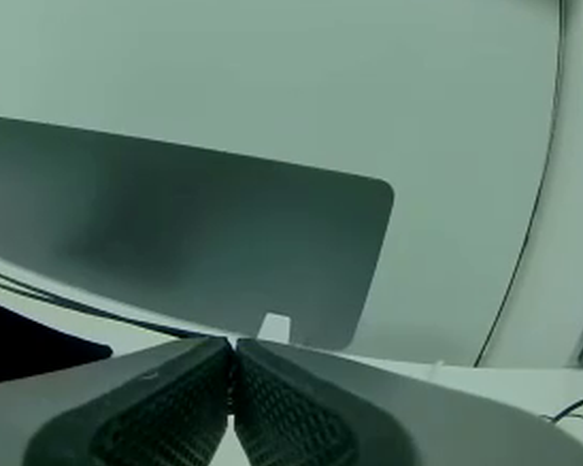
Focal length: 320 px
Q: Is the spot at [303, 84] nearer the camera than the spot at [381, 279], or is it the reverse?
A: the spot at [303, 84]
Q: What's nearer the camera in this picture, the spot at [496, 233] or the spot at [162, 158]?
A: the spot at [162, 158]
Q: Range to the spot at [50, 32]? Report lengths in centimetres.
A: 53.6 cm
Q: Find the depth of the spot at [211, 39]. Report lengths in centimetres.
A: 55.1 cm
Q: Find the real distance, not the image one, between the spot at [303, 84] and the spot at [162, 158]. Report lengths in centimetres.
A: 34.3 cm
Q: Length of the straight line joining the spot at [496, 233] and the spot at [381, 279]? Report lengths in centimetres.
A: 27.0 cm
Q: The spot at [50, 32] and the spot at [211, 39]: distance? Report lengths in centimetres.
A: 41.9 cm
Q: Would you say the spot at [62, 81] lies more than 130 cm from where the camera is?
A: no
